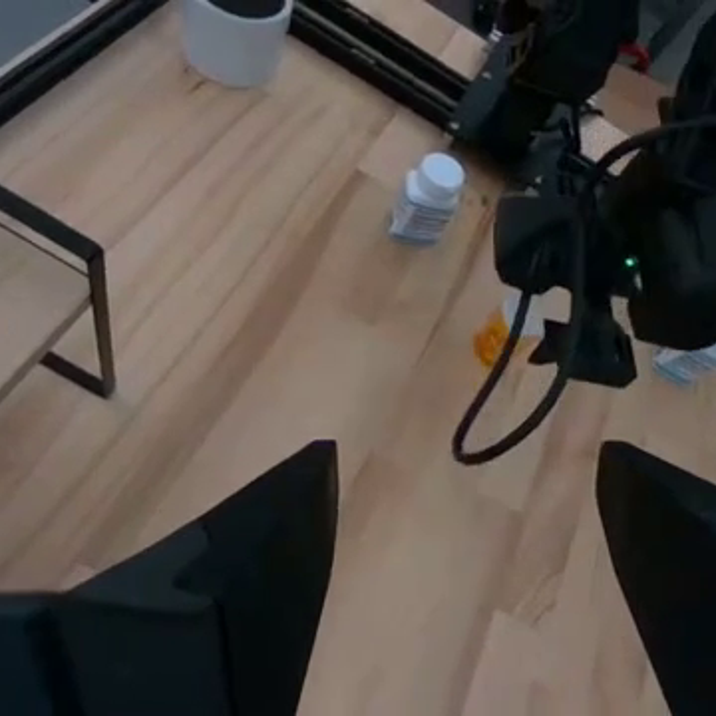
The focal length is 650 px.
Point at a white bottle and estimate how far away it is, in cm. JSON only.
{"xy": [424, 209], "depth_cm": 57.0}
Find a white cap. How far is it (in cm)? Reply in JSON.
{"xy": [442, 176], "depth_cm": 55.2}
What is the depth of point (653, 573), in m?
0.087
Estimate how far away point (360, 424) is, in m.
0.516
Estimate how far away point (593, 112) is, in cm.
80.9
